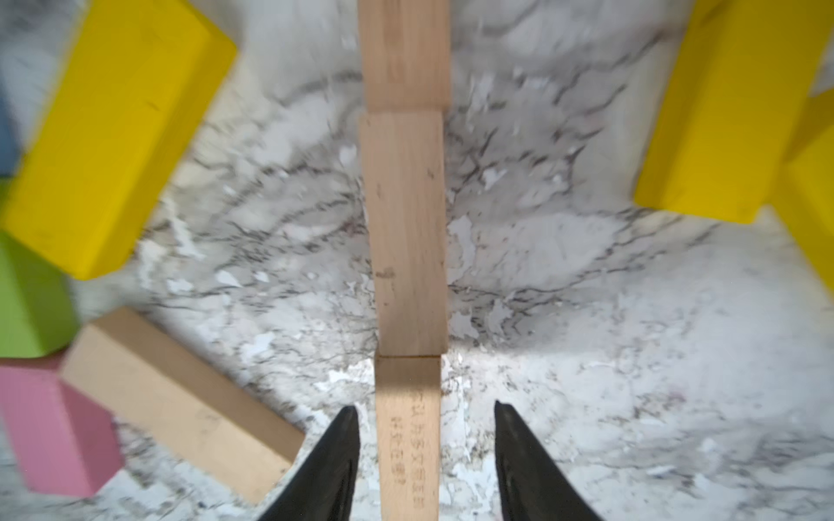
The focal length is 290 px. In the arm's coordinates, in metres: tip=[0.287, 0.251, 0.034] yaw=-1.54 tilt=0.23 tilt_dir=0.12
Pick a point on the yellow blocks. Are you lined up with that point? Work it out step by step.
Yellow blocks: pixel (717, 113)
Where the gripper would land: (421, 397)
Offset right in the image ≈ 0.082 m
Offset up in the image ≈ 0.090 m
Image right, in the arm's axes = (cos(yaw), sin(yaw)) = (cos(-1.54), sin(-1.54)) = (0.031, -1.000)
Image up, in the arm's axes = (-sin(yaw), cos(yaw)) = (1.000, 0.031)
Move = offset right · image right + offset up · image up = 0.082 · (0.031, -1.000) + 0.090 · (1.000, 0.031) = (0.093, -0.079) m
Goal = tip + move = (0.287, 0.251) + (0.093, -0.079) = (0.380, 0.172) m
Length of the move = √(0.093² + (-0.079)²) = 0.122 m
Lined up (within 0.02 m)? 0.122 ≥ 0.02, so no
